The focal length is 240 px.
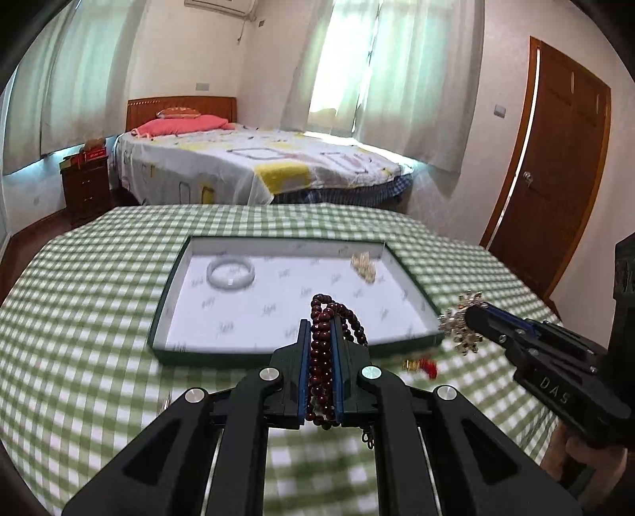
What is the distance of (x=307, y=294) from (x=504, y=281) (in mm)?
498

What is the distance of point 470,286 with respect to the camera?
42.2 cm

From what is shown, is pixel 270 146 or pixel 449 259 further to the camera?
pixel 270 146

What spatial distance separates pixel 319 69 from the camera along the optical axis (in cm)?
161.4

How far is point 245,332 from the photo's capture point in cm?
25.1

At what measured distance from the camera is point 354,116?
5.626ft

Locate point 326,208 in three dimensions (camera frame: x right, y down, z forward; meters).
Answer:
(0.014, -0.155, 0.641)

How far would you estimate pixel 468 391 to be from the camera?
22.1cm

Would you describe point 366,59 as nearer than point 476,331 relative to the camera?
No

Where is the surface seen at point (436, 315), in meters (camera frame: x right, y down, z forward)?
(0.151, 0.064, 0.289)

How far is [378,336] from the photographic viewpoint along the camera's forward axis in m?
0.280

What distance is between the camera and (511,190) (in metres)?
1.293

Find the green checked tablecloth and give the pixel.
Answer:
(79,318)

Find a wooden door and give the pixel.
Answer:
[556,166]

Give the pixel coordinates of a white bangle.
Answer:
(231,273)

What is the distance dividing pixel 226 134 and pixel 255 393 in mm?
1809

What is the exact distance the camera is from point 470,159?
4.589ft

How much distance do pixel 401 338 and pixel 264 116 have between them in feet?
8.884

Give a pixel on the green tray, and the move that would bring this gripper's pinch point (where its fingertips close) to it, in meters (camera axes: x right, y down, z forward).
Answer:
[251, 359], offset (-0.062, 0.049, 0.071)

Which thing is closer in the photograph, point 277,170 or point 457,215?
point 277,170

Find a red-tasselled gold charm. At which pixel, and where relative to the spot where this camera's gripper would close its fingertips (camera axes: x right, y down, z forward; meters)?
[420, 365], offset (0.115, 0.080, 0.117)

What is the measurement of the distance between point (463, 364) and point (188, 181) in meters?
0.965

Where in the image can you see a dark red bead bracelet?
(322, 349)
